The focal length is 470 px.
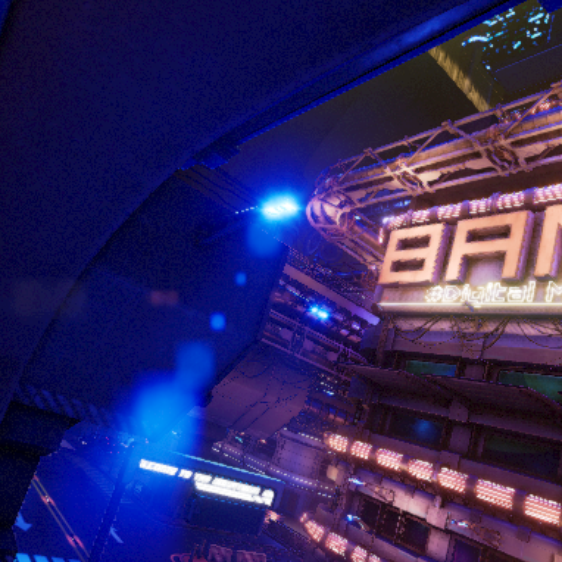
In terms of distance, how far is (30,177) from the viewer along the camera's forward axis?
22.4 feet

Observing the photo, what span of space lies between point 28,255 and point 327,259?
199 ft

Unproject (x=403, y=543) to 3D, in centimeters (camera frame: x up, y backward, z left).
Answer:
(-1232, -2237, -562)

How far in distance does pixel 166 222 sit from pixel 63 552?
19956 millimetres

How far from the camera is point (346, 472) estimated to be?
25196mm

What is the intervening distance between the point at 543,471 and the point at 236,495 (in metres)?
13.6

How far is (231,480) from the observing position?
43.3ft

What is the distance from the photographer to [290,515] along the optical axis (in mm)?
52143

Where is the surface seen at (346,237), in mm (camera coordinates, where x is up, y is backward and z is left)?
(3392, -38336, -4969)

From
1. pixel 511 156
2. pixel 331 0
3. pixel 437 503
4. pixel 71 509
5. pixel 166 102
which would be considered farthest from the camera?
pixel 71 509

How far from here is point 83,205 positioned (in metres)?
7.32

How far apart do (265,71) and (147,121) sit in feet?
6.30

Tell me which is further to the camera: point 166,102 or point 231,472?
point 231,472

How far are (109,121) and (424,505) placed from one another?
21936 millimetres

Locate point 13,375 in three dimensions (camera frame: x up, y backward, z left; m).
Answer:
(-1.87, -8.67, 5.26)

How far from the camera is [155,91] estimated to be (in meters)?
5.39

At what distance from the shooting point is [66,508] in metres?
28.1

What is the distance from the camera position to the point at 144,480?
43765 mm

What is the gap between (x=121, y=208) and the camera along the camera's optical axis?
7405 mm

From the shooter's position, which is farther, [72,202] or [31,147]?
[72,202]

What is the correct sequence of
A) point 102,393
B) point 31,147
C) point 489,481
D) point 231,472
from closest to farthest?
point 31,147, point 102,393, point 231,472, point 489,481

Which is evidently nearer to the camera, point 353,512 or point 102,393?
point 102,393

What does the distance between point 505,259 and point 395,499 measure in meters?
12.3
